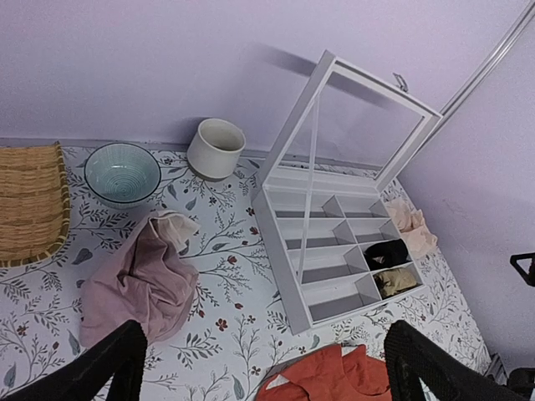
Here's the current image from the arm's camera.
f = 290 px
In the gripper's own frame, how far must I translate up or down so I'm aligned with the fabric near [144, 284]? Down 13.7 centimetres
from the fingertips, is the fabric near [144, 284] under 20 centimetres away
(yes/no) No
